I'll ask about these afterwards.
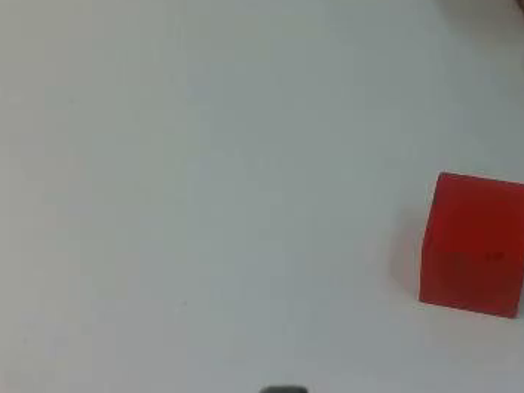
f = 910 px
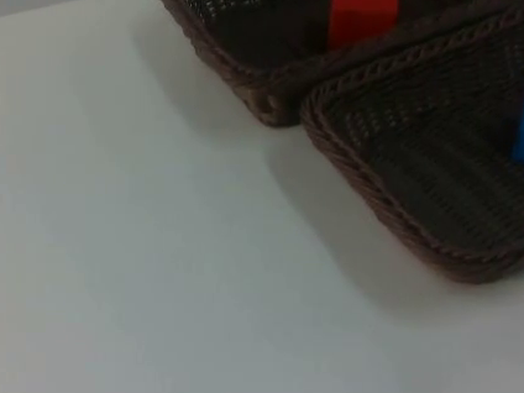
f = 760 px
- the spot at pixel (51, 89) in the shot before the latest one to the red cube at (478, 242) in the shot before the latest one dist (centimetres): 30
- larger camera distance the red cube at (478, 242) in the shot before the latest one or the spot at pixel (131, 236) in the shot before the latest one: spot at pixel (131, 236) in the shot before the latest one
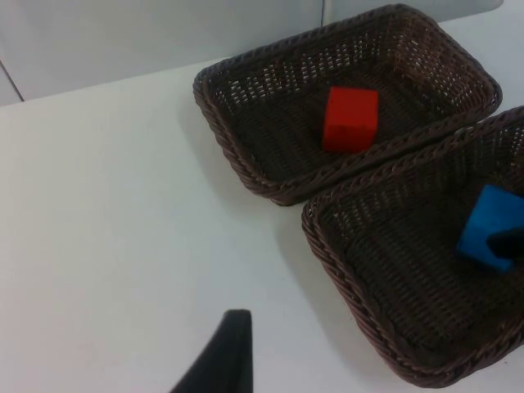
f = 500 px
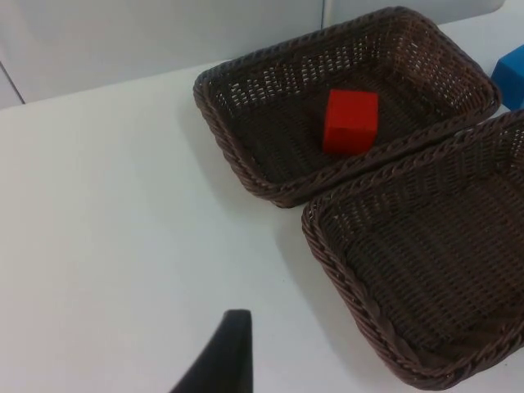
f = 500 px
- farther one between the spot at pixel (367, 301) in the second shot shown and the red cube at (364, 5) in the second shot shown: red cube at (364, 5) in the second shot shown
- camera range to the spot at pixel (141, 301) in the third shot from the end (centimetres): 49
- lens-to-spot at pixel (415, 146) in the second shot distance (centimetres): 56
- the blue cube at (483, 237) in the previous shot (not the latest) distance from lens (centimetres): 45
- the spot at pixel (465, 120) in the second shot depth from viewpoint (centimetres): 58
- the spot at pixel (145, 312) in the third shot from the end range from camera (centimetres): 48
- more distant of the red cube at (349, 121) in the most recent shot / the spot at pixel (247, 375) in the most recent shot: red cube at (349, 121) in the most recent shot
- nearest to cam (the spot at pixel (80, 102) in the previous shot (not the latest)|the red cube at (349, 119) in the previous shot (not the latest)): red cube at (349, 119) in the previous shot (not the latest)
